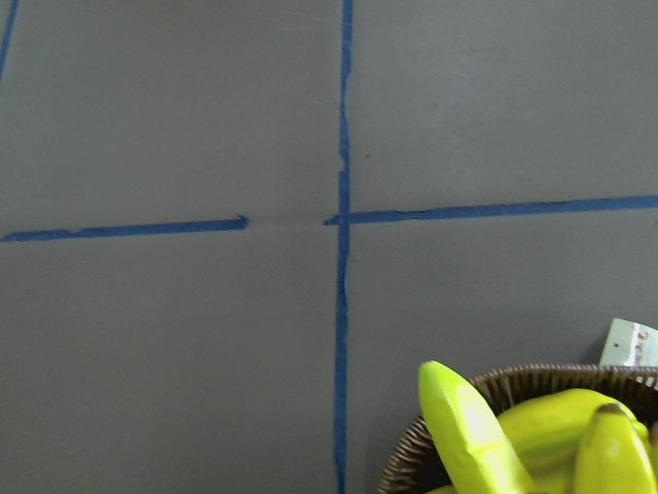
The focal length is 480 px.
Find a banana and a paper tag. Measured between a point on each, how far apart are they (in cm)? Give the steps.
Banana: at (480, 460), depth: about 25.8 cm
Paper tag: at (631, 342), depth: about 34.1 cm
Gap in the image plane: about 14.3 cm
Depth gap = 34.1 - 25.8 = 8.3 cm
Straight-line distance = sqrt(gap in the image plane^2 + depth gap^2) = sqrt(14.3^2 + 8.3^2) = 16.5 cm
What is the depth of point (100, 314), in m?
0.43
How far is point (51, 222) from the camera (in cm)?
47.1
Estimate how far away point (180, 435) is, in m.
0.39
